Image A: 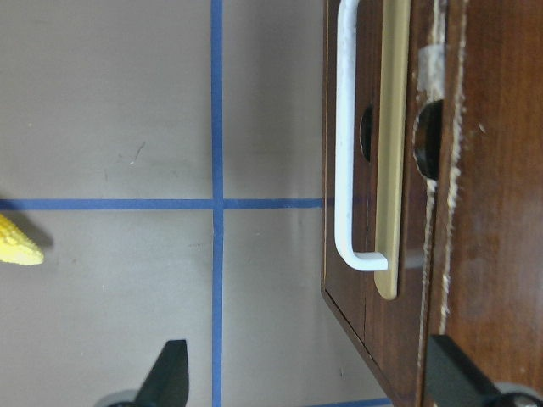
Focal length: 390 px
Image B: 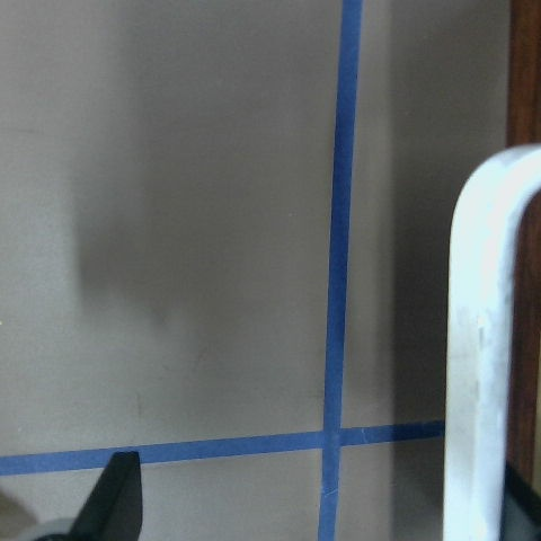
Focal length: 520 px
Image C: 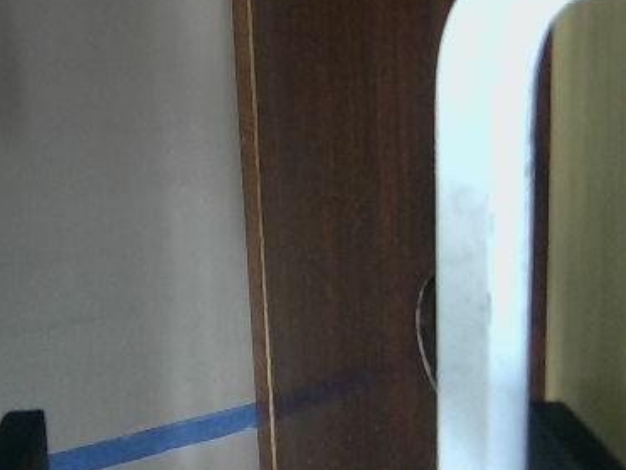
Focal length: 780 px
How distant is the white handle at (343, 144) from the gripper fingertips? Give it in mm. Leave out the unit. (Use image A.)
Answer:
119
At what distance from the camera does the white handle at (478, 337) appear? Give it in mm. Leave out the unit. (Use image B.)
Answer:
140
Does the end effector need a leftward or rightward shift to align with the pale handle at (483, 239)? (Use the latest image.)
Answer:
right
